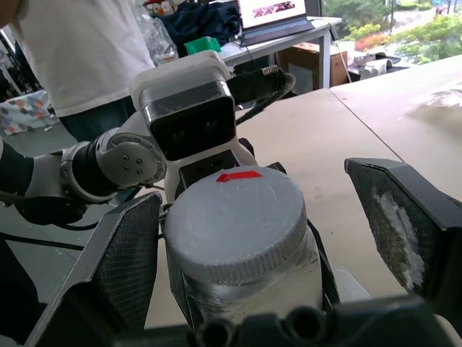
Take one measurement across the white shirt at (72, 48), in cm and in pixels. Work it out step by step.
Actual size ≈ 39.7 cm
Endpoints: (29, 64), (137, 25)
Size in pixels = √((137 - 29)² + (64 - 25)²) = 115 px
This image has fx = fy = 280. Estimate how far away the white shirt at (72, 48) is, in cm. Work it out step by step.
Distance from the camera = focal length × actual size / size in pixels = 280 × 39.7 / 115 = 96.7 cm
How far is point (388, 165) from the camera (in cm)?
7.8
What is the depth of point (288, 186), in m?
0.09
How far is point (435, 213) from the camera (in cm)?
6.0
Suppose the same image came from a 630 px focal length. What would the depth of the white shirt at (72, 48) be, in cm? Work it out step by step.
Distance from the camera = focal length × actual size / size in pixels = 630 × 39.7 / 115 = 217.5 cm
